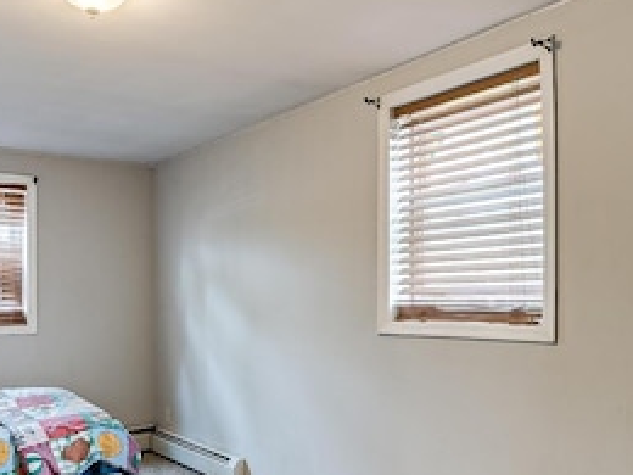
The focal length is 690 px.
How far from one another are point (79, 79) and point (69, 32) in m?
0.59

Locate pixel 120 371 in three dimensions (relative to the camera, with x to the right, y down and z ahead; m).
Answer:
(-1.49, 1.02, 5.09)

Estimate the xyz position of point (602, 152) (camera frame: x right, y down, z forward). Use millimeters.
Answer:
(953, -276, 2428)

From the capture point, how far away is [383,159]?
3.30m

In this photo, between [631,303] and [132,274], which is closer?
[631,303]

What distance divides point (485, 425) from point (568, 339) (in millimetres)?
508

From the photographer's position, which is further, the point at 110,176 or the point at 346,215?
the point at 110,176

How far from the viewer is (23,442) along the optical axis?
10.8 ft

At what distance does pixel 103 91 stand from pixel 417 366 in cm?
205

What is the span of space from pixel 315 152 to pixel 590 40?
159 cm

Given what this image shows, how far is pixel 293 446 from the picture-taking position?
148 inches

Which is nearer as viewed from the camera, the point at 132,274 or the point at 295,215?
the point at 295,215

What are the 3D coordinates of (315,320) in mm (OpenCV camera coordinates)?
(-17, 448, 3650)

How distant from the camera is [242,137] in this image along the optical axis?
14.2 feet

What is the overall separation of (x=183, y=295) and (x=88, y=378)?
0.96m

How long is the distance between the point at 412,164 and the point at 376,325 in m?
0.76

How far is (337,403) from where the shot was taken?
3.47 metres

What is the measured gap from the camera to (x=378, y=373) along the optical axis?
10.6ft

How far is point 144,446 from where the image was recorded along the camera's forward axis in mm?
5086

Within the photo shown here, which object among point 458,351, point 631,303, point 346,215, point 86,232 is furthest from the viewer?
point 86,232

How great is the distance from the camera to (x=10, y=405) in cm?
372

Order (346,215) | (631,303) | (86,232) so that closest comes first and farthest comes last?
(631,303), (346,215), (86,232)

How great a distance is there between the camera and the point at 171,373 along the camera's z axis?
5006 millimetres
